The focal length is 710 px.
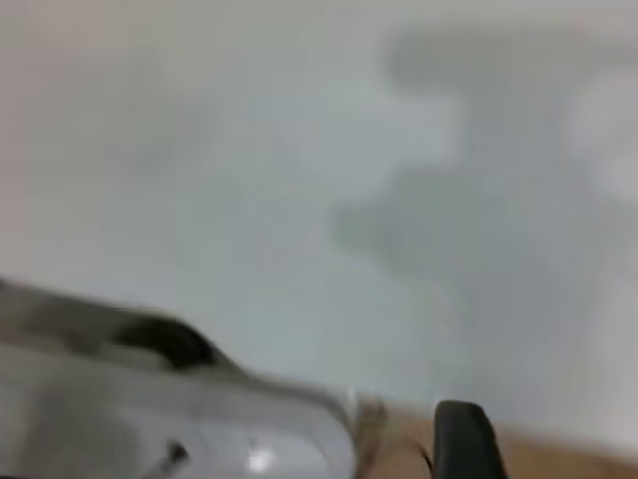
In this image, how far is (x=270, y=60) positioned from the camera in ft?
1.181

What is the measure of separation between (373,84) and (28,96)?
0.590 feet

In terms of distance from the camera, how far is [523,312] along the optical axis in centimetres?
37.6

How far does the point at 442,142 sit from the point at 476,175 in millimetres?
24

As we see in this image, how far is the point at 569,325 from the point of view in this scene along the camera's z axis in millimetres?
375

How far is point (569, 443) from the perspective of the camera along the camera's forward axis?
0.392 metres

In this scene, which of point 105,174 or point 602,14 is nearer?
point 602,14

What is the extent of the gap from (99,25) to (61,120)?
0.053 meters

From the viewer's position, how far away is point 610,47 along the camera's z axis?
34.3 cm

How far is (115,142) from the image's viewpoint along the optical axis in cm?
37.6

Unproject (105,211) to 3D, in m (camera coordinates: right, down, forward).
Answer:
(-0.115, -0.015, 0.384)

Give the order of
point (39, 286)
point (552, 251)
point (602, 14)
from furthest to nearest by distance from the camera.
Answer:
1. point (39, 286)
2. point (552, 251)
3. point (602, 14)

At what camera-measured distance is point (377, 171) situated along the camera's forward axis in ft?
1.201

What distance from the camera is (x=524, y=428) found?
0.390 metres

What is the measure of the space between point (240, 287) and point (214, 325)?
27 mm

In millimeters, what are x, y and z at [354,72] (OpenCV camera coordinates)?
(18, -83, 357)

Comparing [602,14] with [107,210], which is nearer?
[602,14]

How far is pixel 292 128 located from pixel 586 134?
0.146m

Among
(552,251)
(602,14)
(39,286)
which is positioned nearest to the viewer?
(602,14)

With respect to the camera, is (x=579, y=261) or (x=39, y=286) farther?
(x=39, y=286)

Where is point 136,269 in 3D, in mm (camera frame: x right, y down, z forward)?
(-100, 17, 389)

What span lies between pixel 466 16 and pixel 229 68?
0.119m

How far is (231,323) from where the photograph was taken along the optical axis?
0.391m
